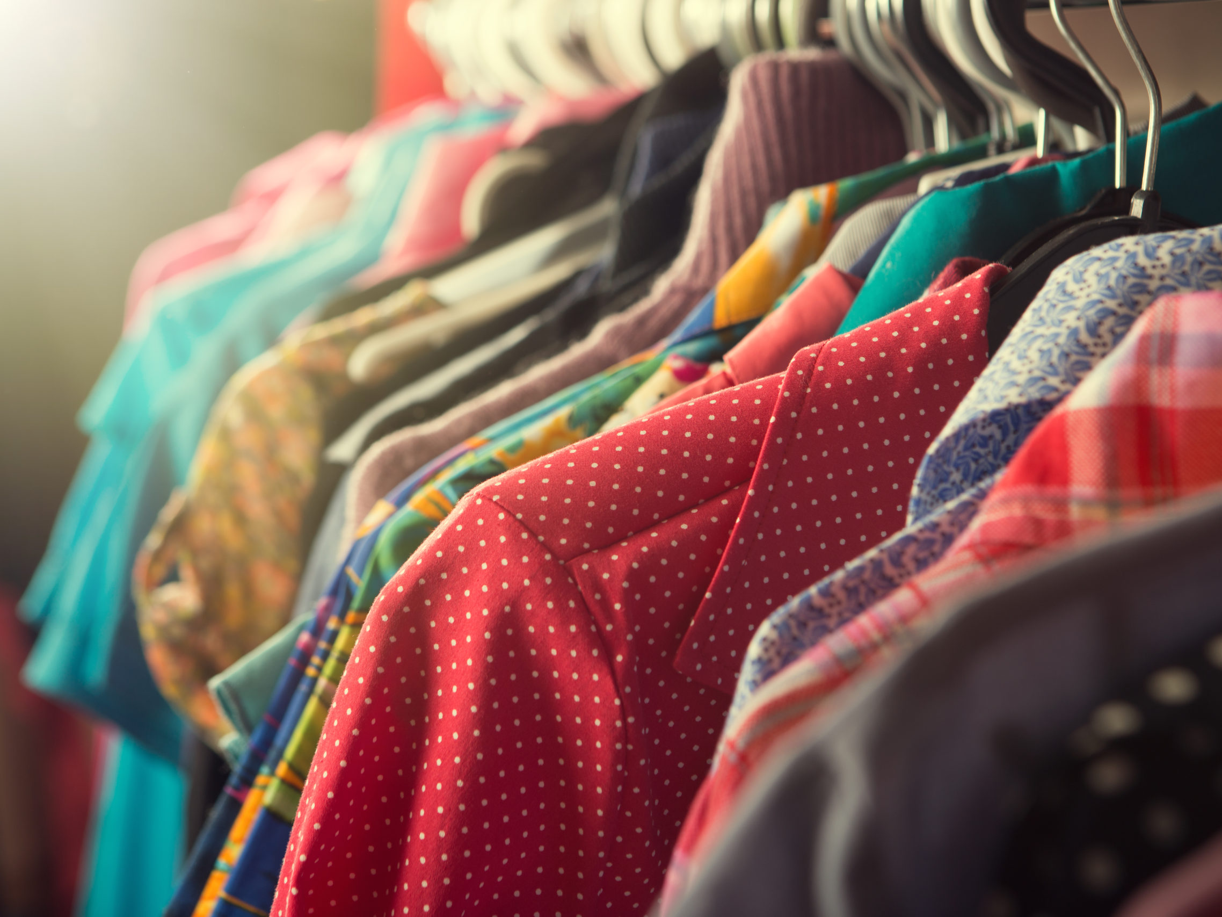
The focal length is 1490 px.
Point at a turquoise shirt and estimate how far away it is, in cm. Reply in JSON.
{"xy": [175, 419], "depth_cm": 97.8}
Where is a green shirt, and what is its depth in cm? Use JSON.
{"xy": [1024, 201], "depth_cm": 64.7}
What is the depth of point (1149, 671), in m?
0.398
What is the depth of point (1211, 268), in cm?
53.7
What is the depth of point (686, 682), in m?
0.575
